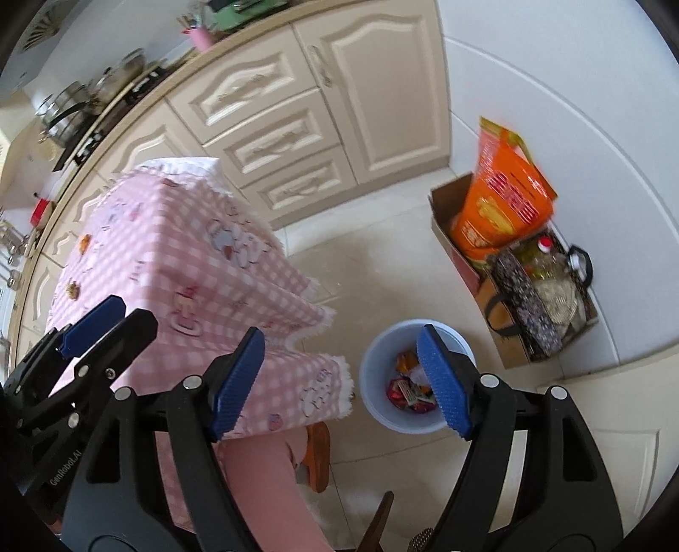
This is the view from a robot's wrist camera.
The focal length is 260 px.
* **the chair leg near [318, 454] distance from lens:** 606 mm.
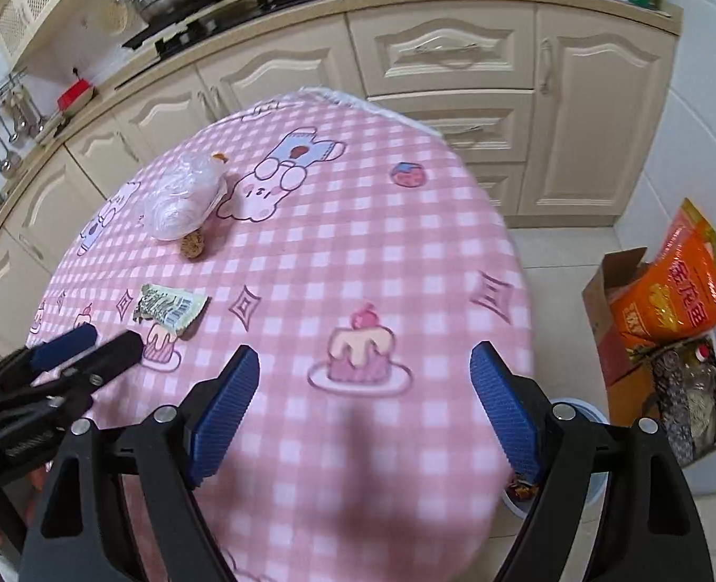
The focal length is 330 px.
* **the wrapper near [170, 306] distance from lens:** 224 mm.
